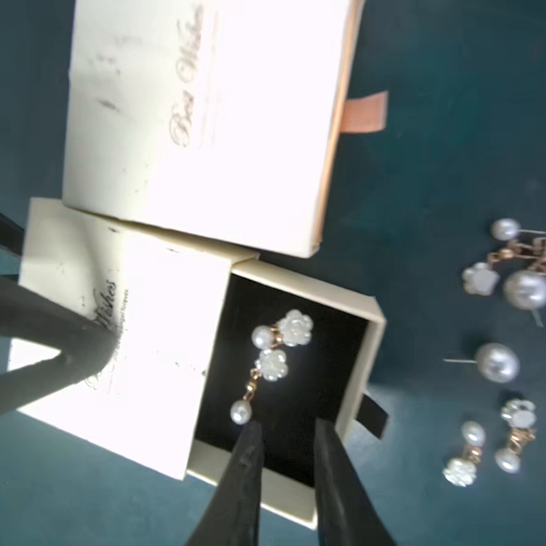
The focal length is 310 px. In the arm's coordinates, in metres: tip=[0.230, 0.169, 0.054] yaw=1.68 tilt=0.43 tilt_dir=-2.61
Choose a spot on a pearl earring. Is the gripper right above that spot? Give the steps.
Pearl earring: at (460, 471)
Spot straight below the gripper: (292, 392)
Gap right in the image ≈ 0.069 m
Gap up in the image ≈ -0.029 m
Image right, in the arm's axes = (cos(yaw), sin(yaw)) = (cos(1.68), sin(1.68)) = (-0.109, 0.994)
Image up, in the arm's axes = (-sin(yaw), cos(yaw)) = (-0.994, -0.109)
Move = gap right × image right + gap up × image up = 0.069 × (-0.109, 0.994) + (-0.029) × (-0.994, -0.109) = (0.021, 0.072) m
Goal = tip + move = (0.230, 0.169) + (0.021, 0.072) = (0.251, 0.241) m
Distance to move = √(0.021² + 0.072²) = 0.075 m
Lined up (within 0.02 m)? 0.075 ≥ 0.02, so no
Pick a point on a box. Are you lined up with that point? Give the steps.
Box: at (208, 86)
Spot straight below the gripper: (292, 392)
Gap right in the image ≈ -0.024 m
Gap up in the image ≈ 0.103 m
Image right, in the arm's axes = (cos(yaw), sin(yaw)) = (cos(1.68), sin(1.68)) = (-0.109, 0.994)
Image up, in the arm's axes = (-sin(yaw), cos(yaw)) = (-0.994, -0.109)
Move = gap right × image right + gap up × image up = -0.024 × (-0.109, 0.994) + 0.103 × (-0.994, -0.109) = (-0.100, -0.035) m
Goal = tip + move = (0.230, 0.169) + (-0.100, -0.035) = (0.130, 0.134) m
Distance to move = √((-0.100)² + (-0.035)²) = 0.106 m
Lined up (within 0.02 m)? 0.106 ≥ 0.02, so no
